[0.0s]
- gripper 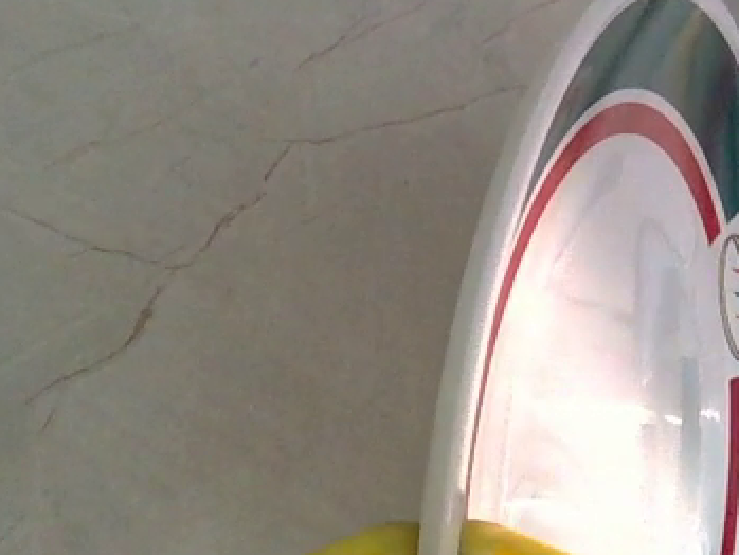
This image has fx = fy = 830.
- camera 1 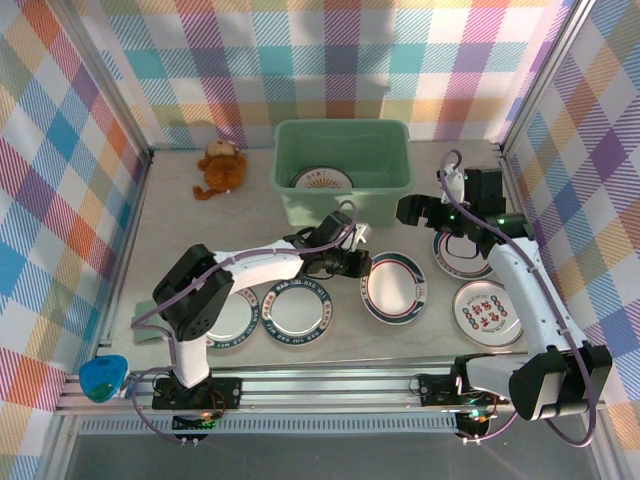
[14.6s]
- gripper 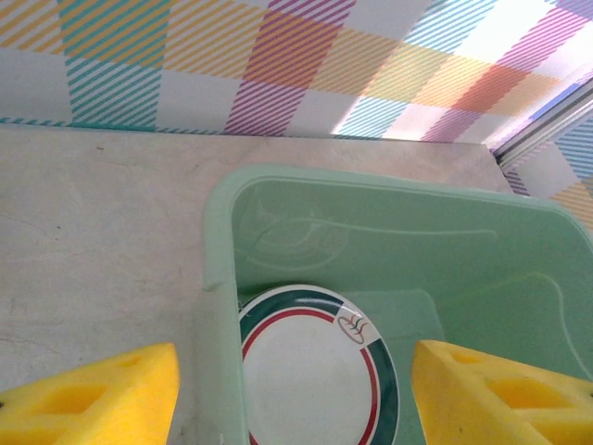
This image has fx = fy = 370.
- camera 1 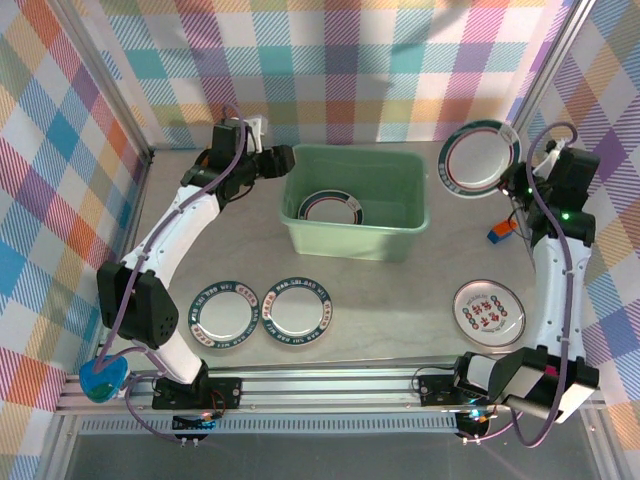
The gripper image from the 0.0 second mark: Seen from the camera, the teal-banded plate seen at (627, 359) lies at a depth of 16 centimeters.
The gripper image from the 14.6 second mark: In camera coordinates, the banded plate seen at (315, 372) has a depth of 33 centimeters.
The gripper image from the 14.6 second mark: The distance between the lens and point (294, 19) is 36 centimeters.
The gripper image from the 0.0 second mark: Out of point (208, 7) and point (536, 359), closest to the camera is point (536, 359).
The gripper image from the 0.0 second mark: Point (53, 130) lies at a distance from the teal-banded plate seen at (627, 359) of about 11 centimeters.
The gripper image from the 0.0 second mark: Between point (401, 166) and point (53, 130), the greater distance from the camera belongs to point (401, 166).
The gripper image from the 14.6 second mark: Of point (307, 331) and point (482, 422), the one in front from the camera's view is point (482, 422).
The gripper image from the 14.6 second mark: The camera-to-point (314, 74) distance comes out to 44 centimeters.
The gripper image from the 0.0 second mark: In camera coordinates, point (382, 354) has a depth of 17 centimeters.
